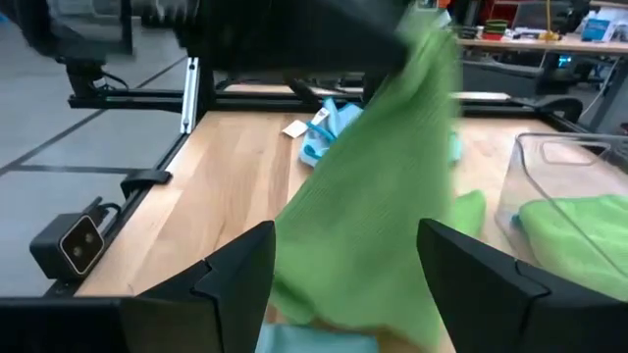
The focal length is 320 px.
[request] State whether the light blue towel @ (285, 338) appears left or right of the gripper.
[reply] left
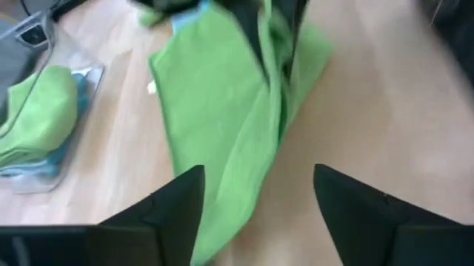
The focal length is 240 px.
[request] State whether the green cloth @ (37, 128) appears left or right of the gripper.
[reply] left
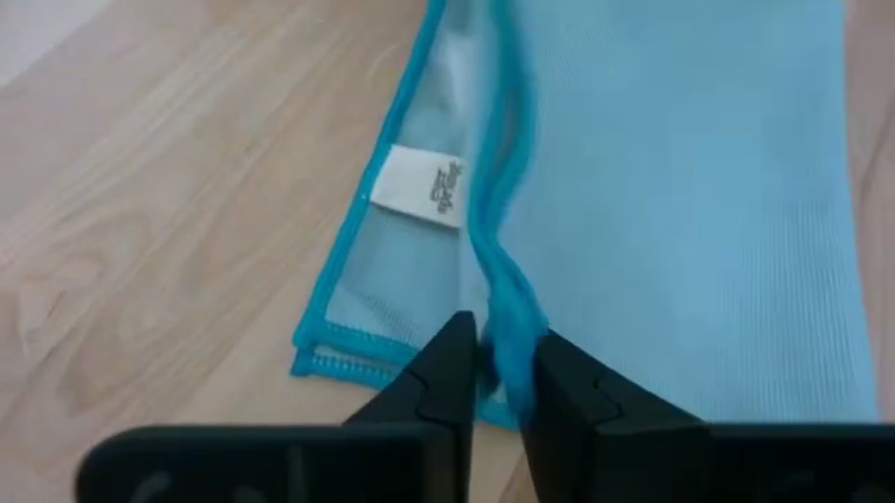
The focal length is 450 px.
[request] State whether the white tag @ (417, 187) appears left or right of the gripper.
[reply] left
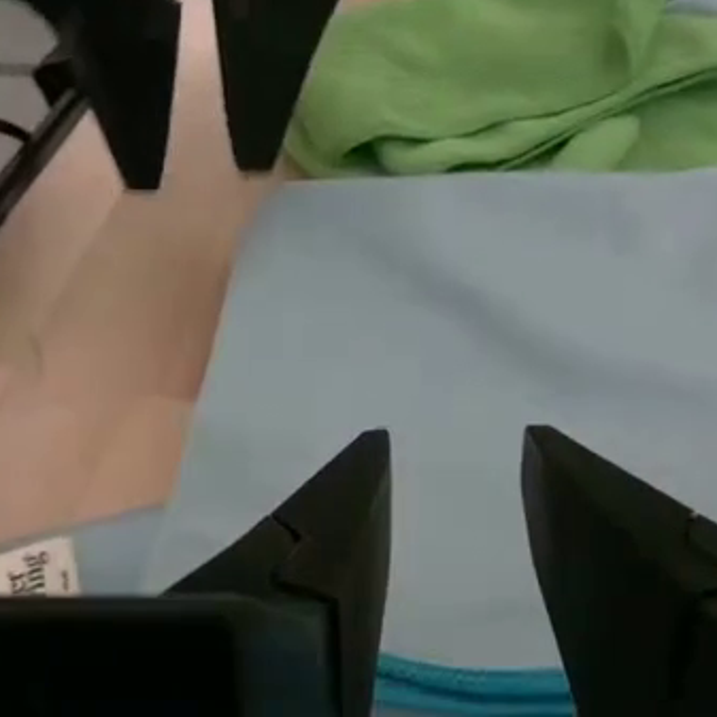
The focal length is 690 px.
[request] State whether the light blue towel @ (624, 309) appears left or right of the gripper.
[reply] right
